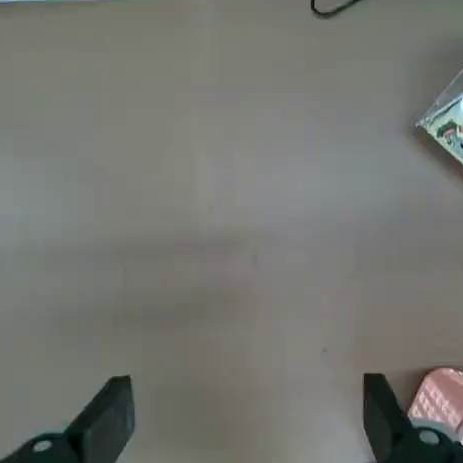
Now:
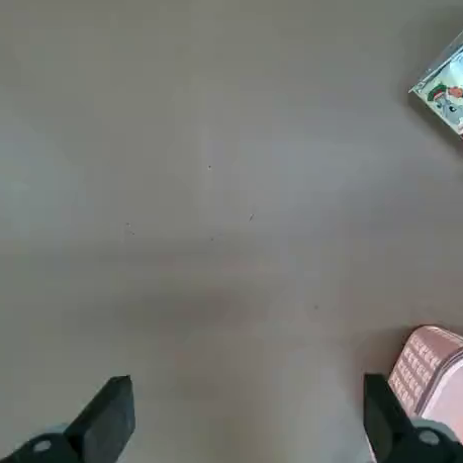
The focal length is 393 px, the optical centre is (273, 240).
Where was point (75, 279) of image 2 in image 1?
[72, 330]
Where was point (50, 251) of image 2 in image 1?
[45, 301]
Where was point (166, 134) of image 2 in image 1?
[163, 177]
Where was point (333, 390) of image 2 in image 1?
[345, 438]
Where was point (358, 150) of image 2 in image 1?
[364, 187]
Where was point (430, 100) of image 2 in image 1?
[439, 136]
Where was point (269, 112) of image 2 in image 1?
[270, 151]
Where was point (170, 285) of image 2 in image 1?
[171, 333]
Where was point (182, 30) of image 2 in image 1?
[178, 70]
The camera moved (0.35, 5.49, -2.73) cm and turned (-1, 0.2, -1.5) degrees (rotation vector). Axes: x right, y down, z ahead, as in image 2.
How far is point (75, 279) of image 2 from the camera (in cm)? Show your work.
Same point in image 1: (72, 330)
Lens distortion: small
Corrected for the turn = (72, 330) rotated by (1, -0.2, 1.5) degrees = (69, 318)
Parallax in y = 318 - 279 = 39 px
Pixels from centre = 318 - 240 = 78 px
Depth = (focal length × move down - pixels from centre × move ahead) / parallax = (393 × 5.49 - 78 × (-2.73)) / 39 = (2157.57 - (-212.94)) / 39 = 2370.51 / 39 = 60.8 cm
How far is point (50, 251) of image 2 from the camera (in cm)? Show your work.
Same point in image 1: (45, 301)
Lens distortion: small
Corrected for the turn = (45, 301) rotated by (1, -0.2, 1.5) degrees = (42, 288)
Parallax in y = 288 - 251 = 37 px
Pixels from centre = 288 - 240 = 48 px
Depth = (focal length × move down - pixels from centre × move ahead) / parallax = (393 × 5.49 - 48 × (-2.73)) / 37 = (2157.57 - (-131.04)) / 37 = 2288.61 / 37 = 61.9 cm
